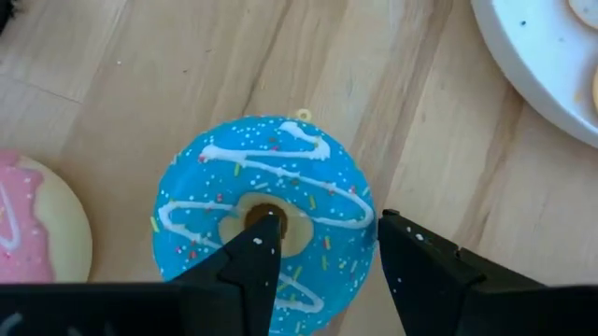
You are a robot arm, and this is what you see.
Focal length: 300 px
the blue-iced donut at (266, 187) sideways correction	left by 2.1 cm
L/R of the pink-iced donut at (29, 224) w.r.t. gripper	left
